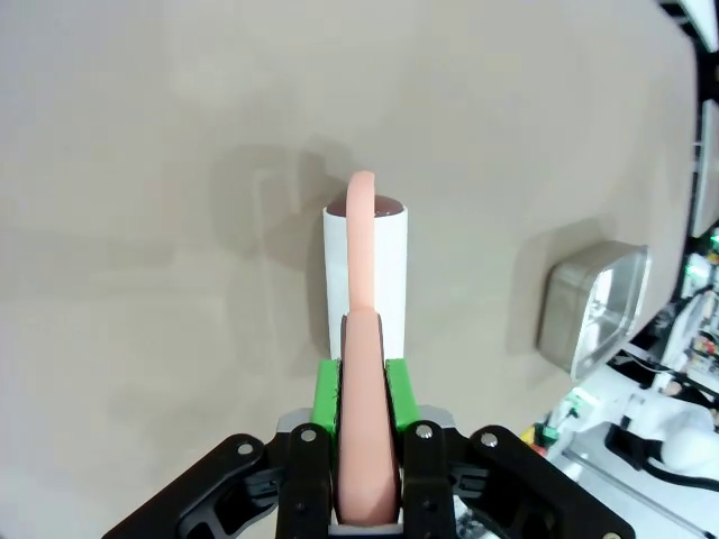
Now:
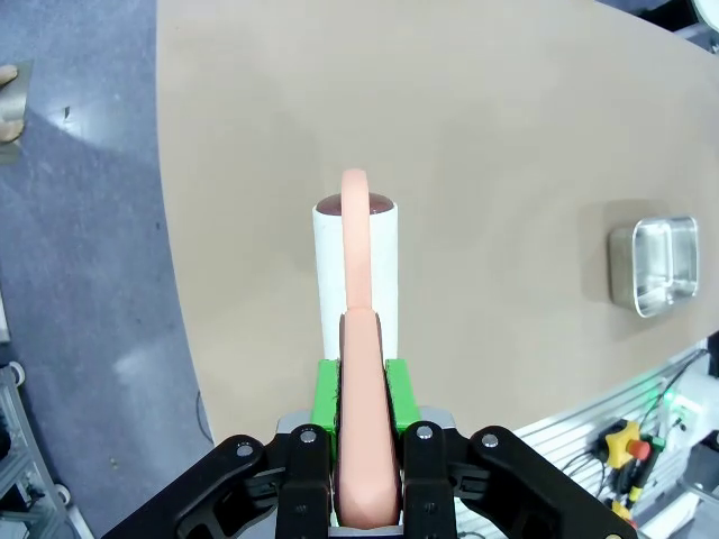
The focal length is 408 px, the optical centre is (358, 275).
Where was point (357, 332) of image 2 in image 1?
moved
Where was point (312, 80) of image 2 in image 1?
[65, 43]
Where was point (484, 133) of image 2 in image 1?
[404, 134]
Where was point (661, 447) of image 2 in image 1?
[553, 441]
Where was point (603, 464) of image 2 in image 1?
hidden
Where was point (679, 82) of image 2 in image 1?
[653, 62]
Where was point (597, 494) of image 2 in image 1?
hidden
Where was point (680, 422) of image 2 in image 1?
[573, 411]
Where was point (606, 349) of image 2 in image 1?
[519, 402]
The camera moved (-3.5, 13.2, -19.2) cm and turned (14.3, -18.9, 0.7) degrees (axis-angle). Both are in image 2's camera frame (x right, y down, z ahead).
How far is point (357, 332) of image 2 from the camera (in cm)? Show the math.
Same point in image 1: it moved, so can't triangulate
Depth: about 15.6 cm
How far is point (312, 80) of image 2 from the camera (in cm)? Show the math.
Same point in image 1: (65, 43)
Lens distortion: too large to triangulate
Depth: about 37.5 cm
